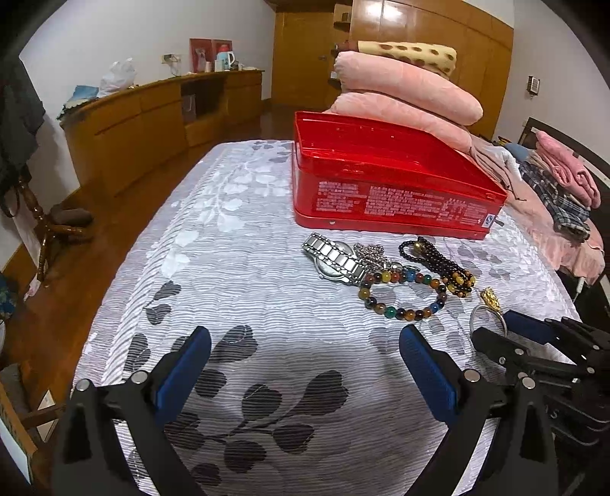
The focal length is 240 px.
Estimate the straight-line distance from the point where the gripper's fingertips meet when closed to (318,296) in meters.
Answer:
0.034

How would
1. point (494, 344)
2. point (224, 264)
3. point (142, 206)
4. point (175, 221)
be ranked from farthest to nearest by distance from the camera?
1. point (142, 206)
2. point (175, 221)
3. point (224, 264)
4. point (494, 344)

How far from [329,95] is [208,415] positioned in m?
3.893

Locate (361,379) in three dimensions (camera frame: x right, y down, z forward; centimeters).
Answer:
(3.3, 6.9, 12.1)

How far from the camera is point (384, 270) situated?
17.6 cm

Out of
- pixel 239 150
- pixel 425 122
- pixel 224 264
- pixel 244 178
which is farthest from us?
pixel 425 122

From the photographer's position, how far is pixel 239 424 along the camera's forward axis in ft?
0.318

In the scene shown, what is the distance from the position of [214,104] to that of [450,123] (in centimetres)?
199.7

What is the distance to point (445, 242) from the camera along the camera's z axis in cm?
22.3

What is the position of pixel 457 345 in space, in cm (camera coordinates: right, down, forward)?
(11.1, 6.3, 13.7)

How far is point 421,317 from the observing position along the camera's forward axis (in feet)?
0.495

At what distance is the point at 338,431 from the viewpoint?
9.9cm

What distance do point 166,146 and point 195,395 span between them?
175.2cm

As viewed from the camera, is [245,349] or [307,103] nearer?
[245,349]

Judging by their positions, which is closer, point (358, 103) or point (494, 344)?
point (494, 344)

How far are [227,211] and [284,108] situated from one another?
363.3 cm

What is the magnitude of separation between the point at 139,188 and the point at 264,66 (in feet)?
9.803

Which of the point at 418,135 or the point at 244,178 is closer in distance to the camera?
the point at 244,178

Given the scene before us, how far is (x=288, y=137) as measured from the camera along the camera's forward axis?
189.5 cm

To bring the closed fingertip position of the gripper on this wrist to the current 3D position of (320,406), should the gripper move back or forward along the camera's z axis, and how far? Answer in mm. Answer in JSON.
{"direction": "back", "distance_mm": 22}

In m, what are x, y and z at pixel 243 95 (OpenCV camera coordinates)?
(-0.634, -1.702, 1.933)

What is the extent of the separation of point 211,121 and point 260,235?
1.982 meters

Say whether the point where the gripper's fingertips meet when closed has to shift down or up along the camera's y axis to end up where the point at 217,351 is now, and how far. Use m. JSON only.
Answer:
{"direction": "down", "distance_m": 0.020}

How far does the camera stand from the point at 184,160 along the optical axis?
144.3 centimetres

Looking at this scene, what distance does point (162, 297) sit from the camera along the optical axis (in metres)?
0.145

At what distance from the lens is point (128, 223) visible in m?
0.955

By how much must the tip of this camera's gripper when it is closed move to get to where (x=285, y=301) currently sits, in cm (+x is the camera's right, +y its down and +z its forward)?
(-1.3, -0.7, 2.5)
